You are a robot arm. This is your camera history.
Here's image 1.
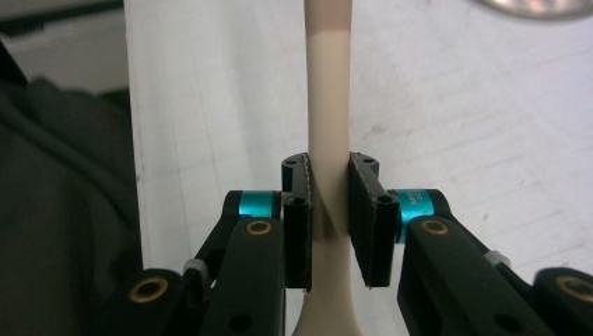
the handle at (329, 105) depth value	8.9 cm
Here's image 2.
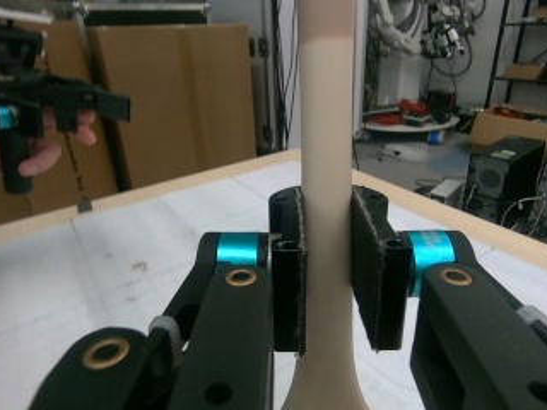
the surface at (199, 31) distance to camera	180.6 cm
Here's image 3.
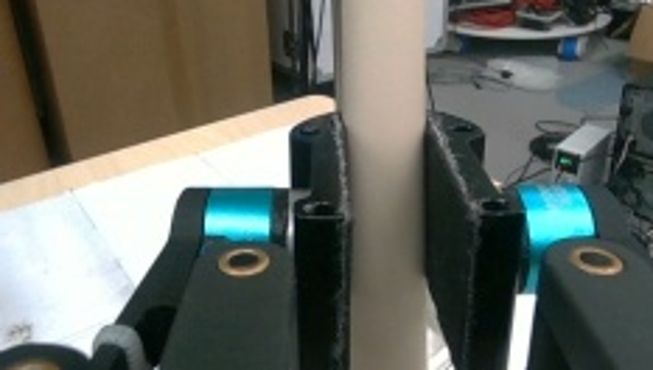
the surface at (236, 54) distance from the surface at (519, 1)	152.2 cm
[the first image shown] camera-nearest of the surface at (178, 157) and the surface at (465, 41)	the surface at (178, 157)
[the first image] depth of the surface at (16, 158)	22.4 cm
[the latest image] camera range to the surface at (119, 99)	187.2 cm
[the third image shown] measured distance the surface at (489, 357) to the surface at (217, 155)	56.7 cm
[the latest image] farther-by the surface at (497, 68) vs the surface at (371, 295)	265.9 cm
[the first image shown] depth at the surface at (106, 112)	28.0 cm
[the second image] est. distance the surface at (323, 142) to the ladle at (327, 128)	0.3 cm
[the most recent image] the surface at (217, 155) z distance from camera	62.7 cm
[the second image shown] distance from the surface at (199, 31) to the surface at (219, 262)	195.4 cm
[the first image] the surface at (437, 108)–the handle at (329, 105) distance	15.2 cm
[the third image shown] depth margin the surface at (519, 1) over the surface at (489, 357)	279.1 cm
